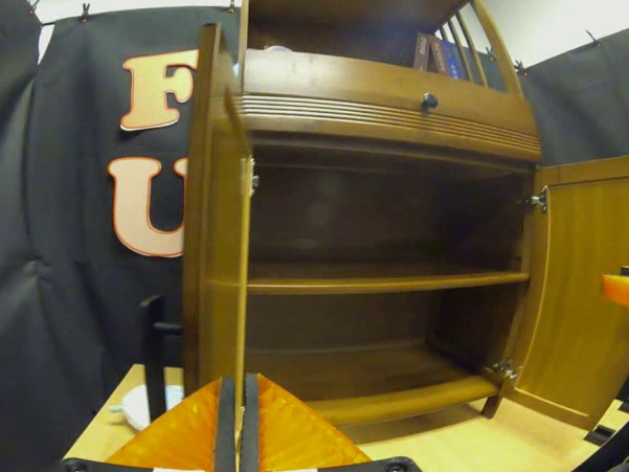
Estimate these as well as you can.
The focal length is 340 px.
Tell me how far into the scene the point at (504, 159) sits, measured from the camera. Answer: ~51.9 centimeters
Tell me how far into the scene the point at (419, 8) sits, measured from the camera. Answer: ~71.4 centimeters
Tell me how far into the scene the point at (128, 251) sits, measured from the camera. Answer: ~84.4 centimeters
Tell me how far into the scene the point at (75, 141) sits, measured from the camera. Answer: ~77.7 centimeters
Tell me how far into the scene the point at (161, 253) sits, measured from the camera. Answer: ~84.2 centimeters
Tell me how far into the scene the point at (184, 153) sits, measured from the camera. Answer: ~83.5 centimeters
